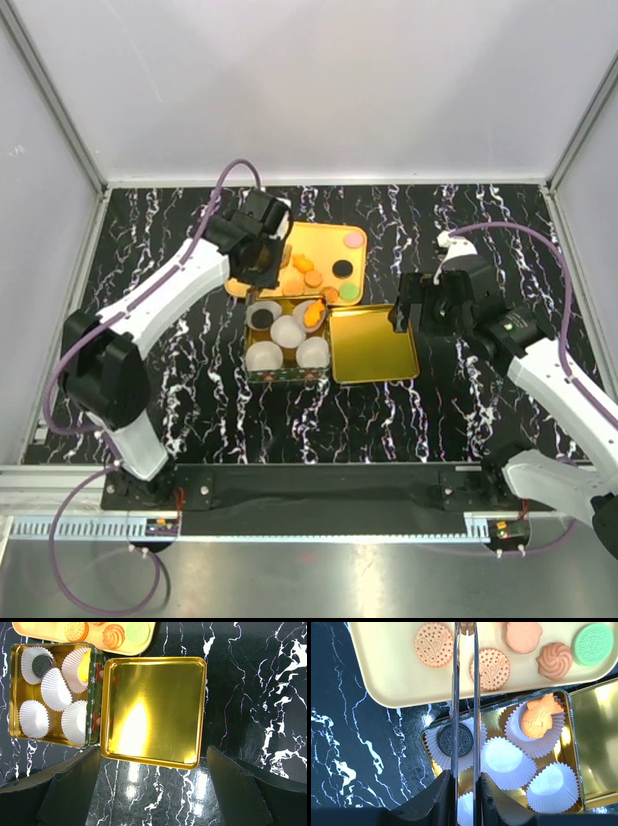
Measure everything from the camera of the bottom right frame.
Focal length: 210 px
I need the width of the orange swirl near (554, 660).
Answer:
3.9 centimeters
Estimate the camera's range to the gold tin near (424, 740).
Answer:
24.9 centimeters
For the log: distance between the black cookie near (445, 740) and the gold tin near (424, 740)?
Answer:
3.0 centimeters
